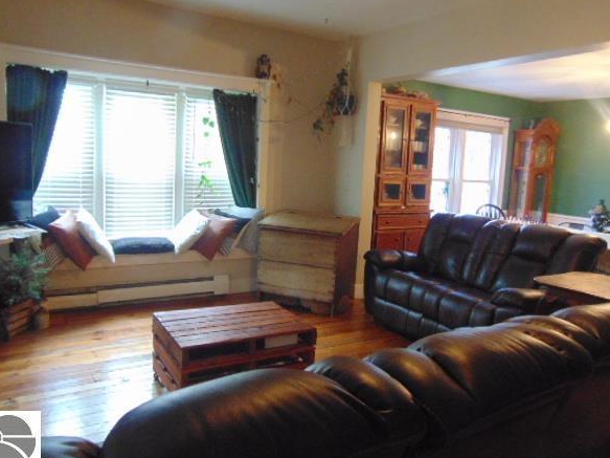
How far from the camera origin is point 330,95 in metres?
5.00

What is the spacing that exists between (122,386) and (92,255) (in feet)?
5.18

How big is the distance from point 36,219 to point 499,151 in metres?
6.25

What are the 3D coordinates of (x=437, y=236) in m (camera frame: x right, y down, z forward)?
(1.16, 0.06, 4.24)

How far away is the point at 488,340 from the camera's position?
1.04 meters

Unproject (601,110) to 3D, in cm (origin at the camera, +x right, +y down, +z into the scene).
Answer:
(433, -173, 705)

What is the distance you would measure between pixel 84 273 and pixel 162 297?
71 centimetres

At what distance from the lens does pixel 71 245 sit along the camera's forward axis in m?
3.89

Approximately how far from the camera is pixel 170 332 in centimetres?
259

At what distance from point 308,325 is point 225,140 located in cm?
254

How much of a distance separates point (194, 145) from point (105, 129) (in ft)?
2.70

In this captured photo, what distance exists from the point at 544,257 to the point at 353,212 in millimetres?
1983

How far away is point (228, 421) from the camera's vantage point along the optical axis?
2.29 feet

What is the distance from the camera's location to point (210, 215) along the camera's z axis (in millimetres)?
4804

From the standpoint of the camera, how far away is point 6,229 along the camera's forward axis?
3471 millimetres

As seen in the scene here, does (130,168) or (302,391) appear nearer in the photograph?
(302,391)

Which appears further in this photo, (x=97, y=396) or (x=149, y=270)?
(x=149, y=270)

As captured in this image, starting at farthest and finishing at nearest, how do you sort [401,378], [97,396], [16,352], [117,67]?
1. [117,67]
2. [16,352]
3. [97,396]
4. [401,378]

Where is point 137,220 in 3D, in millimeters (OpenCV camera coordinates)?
(-1586, -80, 4609)

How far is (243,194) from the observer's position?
193 inches

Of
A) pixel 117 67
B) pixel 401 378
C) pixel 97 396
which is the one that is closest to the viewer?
pixel 401 378

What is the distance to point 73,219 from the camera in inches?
159

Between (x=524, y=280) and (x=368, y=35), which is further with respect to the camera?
(x=368, y=35)
